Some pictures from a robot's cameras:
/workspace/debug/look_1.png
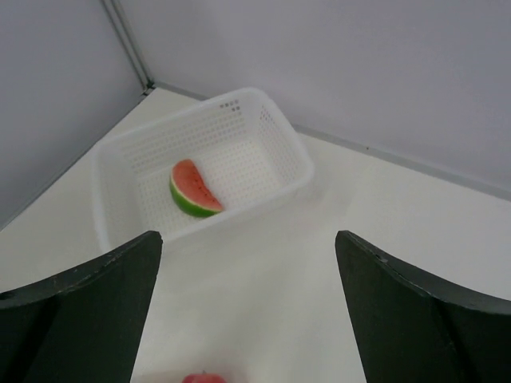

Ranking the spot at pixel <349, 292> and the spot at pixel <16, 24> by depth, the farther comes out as the spot at pixel <16, 24>.
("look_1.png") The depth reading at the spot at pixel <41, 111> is 0.664 metres.
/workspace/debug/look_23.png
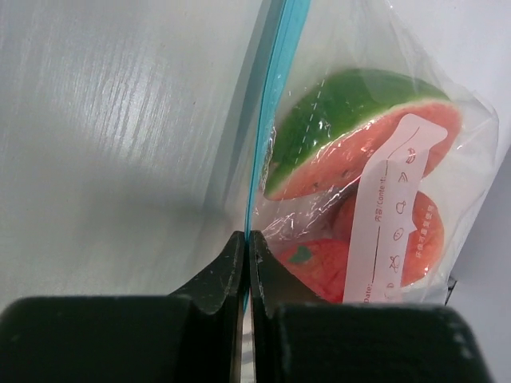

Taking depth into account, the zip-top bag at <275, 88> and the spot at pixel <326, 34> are 0.042 metres apart.
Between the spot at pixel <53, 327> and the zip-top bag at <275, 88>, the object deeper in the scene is the zip-top bag at <275, 88>.
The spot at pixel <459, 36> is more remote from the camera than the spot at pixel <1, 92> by 0.157 metres.
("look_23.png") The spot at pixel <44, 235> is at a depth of 0.105 metres.
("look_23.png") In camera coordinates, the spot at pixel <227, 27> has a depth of 0.121 metres.
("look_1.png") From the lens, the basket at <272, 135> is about 0.604 metres away.
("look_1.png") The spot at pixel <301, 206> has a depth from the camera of 0.572 metres.
